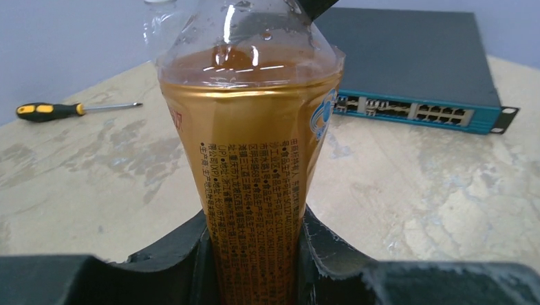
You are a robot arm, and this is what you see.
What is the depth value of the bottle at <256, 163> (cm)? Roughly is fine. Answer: Around 8 cm.
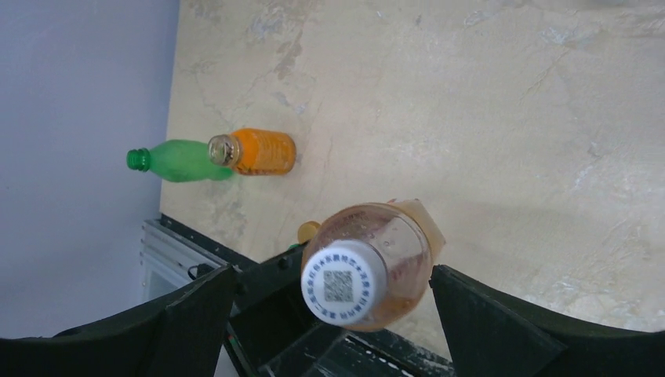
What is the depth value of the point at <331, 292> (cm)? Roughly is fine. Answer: Around 13 cm.
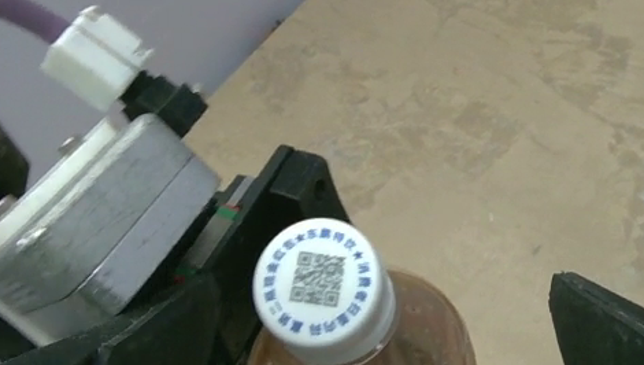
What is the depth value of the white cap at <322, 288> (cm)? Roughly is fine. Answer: Around 13 cm.
